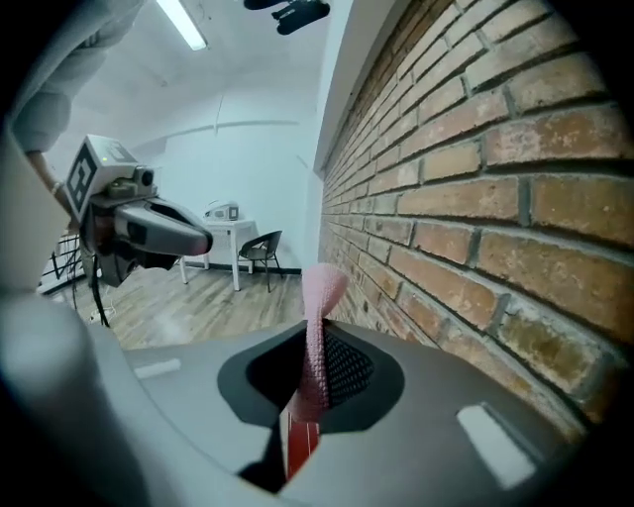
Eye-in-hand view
Question: With point (219, 221) as zero, what's the depth of point (256, 173)?
Answer: The gap is 0.24 m.

Question: With point (354, 327) as zero, what's the depth of point (252, 323)?
Answer: The gap is 1.01 m.

Question: With point (336, 187) as zero, what's the depth of point (274, 318)?
Answer: The gap is 0.27 m.

Question: 1 m — is point (325, 189) closer than that to the camera? Answer yes or no.
Answer: No

Question: Please estimate how far point (252, 323) lies from point (336, 187).
Answer: 1.23 m

